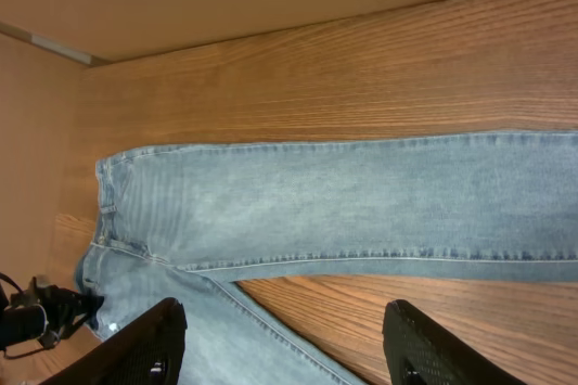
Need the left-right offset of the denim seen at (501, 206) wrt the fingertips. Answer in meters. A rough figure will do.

right 0.23m

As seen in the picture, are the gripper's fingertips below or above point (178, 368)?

above

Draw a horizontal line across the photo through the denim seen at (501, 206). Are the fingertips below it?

yes

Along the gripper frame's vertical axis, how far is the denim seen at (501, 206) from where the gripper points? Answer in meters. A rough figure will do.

down 0.10m

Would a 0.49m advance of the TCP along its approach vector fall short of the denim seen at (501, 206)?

no

